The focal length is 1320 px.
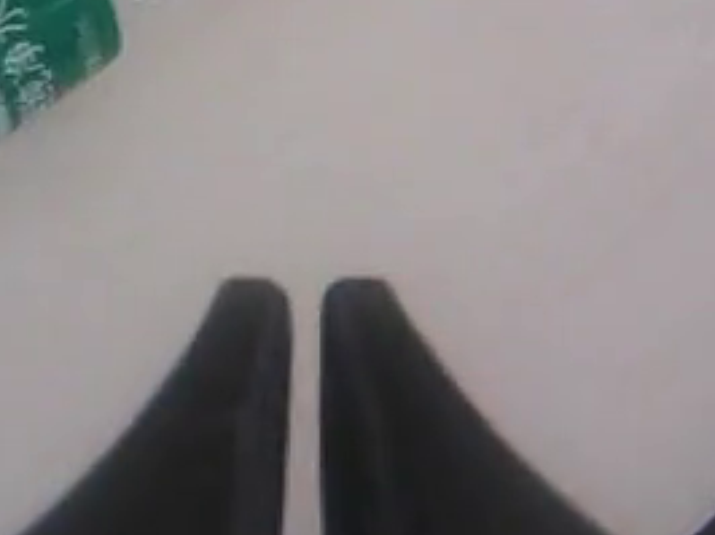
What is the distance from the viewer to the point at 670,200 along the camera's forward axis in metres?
0.416

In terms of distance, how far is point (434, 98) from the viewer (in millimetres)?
385

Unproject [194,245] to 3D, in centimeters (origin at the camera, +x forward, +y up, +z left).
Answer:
(35.4, 0.6, 4.4)

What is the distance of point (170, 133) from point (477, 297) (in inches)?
4.00

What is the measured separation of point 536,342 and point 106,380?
0.127 metres

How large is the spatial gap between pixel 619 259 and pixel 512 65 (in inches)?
2.66

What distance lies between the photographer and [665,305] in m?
0.413

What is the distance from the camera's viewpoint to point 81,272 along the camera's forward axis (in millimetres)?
343

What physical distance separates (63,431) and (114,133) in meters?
0.077

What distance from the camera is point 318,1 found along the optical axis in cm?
37.3

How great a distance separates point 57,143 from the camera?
34.1cm

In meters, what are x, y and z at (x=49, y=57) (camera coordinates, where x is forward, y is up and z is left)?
(0.282, 0.045, 0.067)

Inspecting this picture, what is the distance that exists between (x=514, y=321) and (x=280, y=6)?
0.374 feet

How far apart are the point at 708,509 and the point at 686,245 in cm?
7.9

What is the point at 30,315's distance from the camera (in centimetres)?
33.7

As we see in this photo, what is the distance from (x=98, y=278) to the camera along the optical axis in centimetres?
34.4

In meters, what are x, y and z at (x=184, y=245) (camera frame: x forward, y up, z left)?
(0.353, 0.006, 0.046)

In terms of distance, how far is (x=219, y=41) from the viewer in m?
0.360
